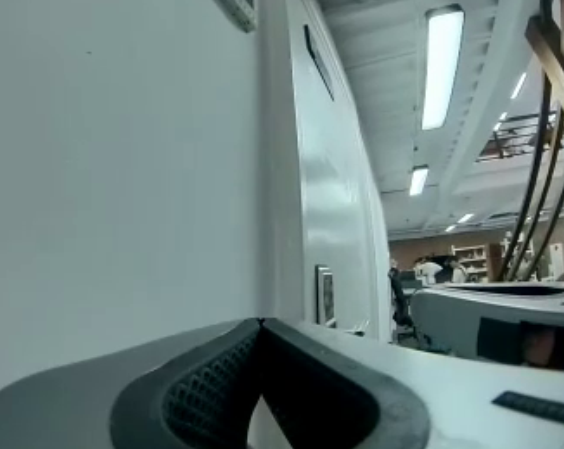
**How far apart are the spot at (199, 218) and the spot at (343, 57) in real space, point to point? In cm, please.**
About 201.5 centimetres.

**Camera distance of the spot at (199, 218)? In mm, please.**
About 193 millimetres.

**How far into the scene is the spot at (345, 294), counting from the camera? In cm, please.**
About 69.5 centimetres.

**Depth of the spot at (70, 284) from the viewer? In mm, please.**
About 100 millimetres.

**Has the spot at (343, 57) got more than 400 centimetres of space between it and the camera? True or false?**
False.

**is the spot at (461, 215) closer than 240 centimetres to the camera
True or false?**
False.

